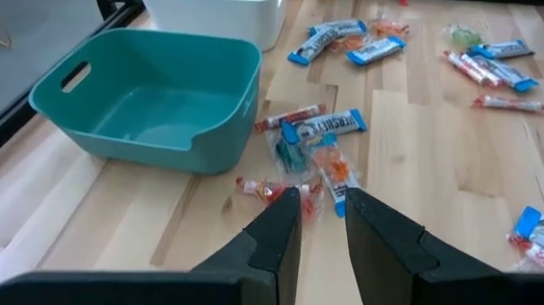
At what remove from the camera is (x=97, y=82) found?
39.4 centimetres

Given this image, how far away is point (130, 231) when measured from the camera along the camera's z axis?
311mm

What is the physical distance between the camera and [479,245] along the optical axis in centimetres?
27.8

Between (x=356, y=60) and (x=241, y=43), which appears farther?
(x=356, y=60)

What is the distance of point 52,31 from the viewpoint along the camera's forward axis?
7.401 ft

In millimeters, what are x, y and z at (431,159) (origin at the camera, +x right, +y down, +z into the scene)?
(166, 8, 341)

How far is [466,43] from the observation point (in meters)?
0.461

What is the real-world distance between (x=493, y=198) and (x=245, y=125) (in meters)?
0.248

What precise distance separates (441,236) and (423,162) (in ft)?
0.273

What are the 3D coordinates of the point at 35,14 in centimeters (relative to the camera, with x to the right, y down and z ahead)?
(-166.0, -97.8, 243.3)

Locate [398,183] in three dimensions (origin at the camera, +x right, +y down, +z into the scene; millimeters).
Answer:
(124, 31, 325)

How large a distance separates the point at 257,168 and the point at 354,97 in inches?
6.21

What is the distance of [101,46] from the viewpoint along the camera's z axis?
0.392 meters

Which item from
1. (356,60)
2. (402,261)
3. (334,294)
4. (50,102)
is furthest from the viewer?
(356,60)

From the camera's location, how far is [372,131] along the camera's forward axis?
0.372m

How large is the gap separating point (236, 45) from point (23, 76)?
2102 mm

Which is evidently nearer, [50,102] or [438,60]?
[50,102]

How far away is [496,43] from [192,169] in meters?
0.467

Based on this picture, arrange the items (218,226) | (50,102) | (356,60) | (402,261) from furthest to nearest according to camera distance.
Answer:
(356,60), (50,102), (218,226), (402,261)

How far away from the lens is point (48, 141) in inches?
15.53

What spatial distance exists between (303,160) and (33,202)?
0.869 feet

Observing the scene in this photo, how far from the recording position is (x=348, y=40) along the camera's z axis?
19.16 inches
